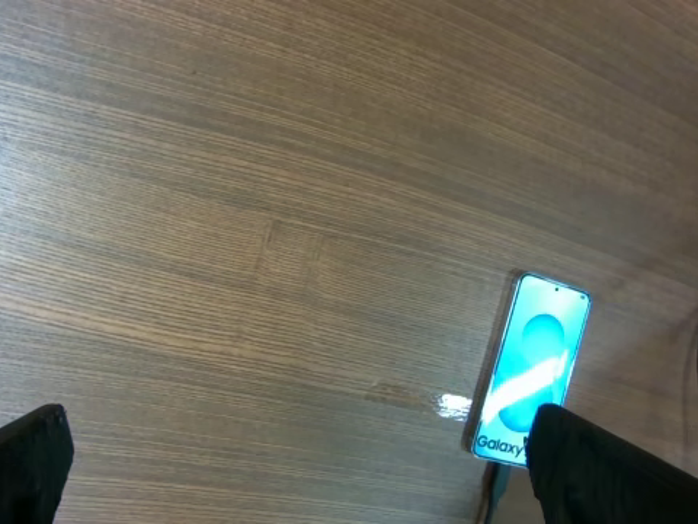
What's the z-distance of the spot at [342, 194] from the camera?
Approx. 32.8 cm.
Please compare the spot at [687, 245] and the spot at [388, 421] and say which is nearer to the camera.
The spot at [388, 421].
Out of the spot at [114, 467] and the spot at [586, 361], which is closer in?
The spot at [114, 467].
